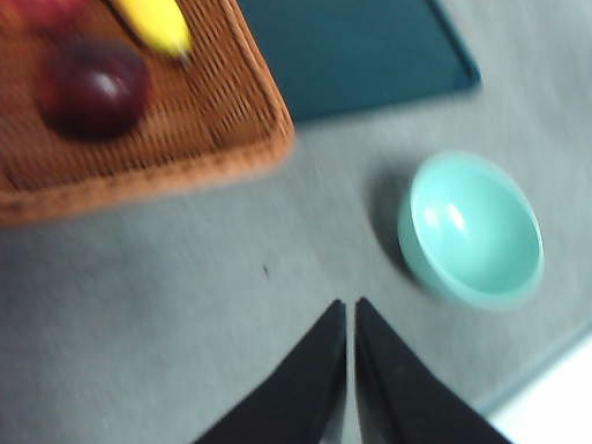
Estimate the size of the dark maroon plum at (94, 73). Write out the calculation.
Physical size ≈ 5.9 cm
Edges: (85, 139), (100, 38)
Size in the image = √((100 − 85)² + (139 − 38)²) = 102 px
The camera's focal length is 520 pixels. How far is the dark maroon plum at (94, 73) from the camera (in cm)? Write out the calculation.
Distance from the camera = focal length × physical size / size in the image = 520 × 5.9 / 102 = 30.1 cm
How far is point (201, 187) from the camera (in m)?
0.368
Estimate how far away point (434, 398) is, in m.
0.080
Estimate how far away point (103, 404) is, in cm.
28.8
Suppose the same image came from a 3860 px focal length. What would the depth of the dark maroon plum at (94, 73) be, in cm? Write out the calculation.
Distance from the camera = focal length × physical size / size in the image = 3860 × 5.9 / 102 = 223.3 cm
